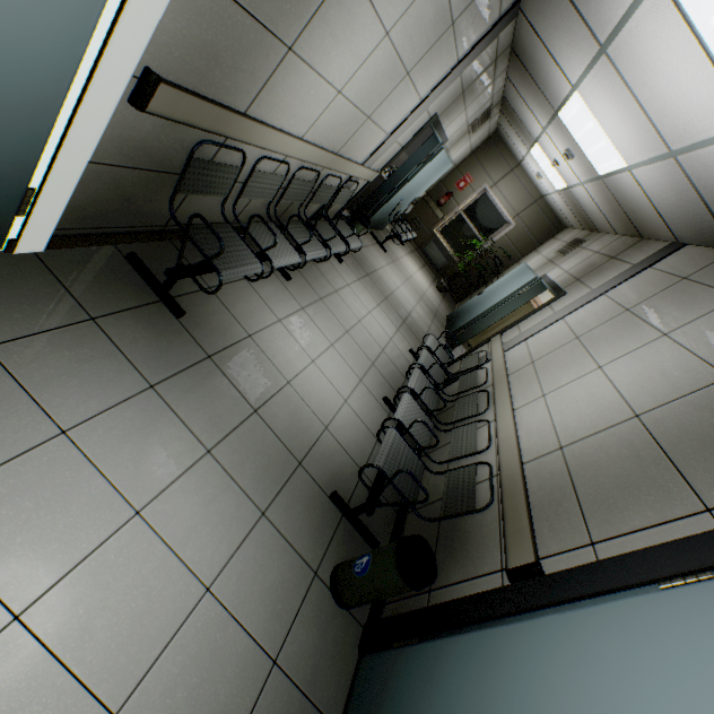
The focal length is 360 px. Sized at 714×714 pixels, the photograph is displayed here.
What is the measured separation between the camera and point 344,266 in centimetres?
549

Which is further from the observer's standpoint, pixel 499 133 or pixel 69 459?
pixel 499 133

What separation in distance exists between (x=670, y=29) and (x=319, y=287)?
11.3 ft

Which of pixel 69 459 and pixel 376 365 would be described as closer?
pixel 69 459

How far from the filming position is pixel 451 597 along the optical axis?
6.76 ft

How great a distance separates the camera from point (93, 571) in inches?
58.3

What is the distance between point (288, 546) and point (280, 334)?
1780 mm

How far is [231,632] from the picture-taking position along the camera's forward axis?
1727 millimetres

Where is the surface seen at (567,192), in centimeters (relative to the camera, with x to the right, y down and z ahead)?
(391, -305, 668)

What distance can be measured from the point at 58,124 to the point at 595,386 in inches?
141

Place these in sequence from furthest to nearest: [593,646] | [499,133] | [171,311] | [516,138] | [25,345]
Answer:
[499,133]
[516,138]
[171,311]
[25,345]
[593,646]

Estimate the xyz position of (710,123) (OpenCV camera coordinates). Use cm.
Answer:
(229, -151, 233)

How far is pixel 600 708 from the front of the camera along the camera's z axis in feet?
4.06

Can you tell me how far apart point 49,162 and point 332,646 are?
9.41ft

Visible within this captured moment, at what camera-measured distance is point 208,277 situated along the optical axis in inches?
118

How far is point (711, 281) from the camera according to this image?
292cm

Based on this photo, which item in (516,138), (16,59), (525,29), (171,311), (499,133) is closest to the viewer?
(16,59)

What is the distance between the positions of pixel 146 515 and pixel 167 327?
1.21 metres

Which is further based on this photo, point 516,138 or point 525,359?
point 516,138

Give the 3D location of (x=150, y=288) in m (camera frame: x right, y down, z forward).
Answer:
(-1.42, -0.47, 2.49)

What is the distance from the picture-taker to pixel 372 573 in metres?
2.09

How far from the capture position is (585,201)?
6.02 metres

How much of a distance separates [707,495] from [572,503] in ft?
1.96
